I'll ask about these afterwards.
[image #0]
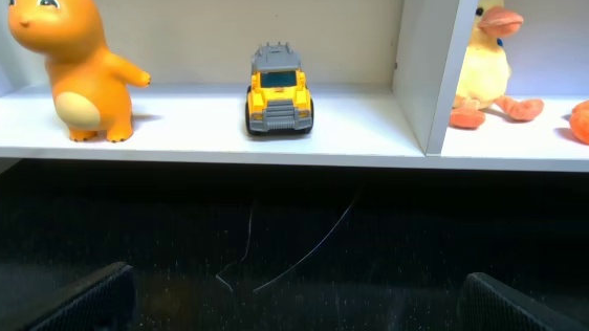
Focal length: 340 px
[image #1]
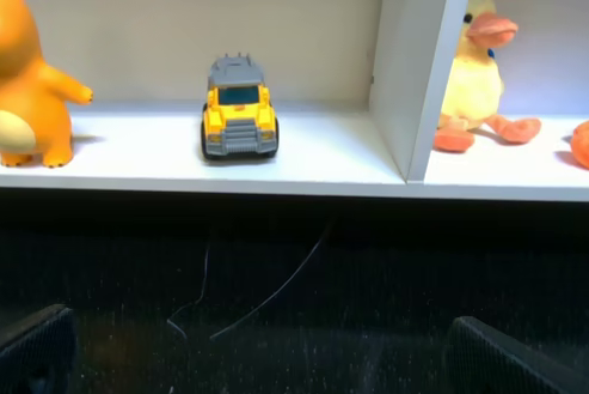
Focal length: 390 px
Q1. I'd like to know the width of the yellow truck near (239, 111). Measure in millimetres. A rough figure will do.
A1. 55 mm

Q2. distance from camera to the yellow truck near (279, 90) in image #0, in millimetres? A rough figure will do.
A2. 301 mm

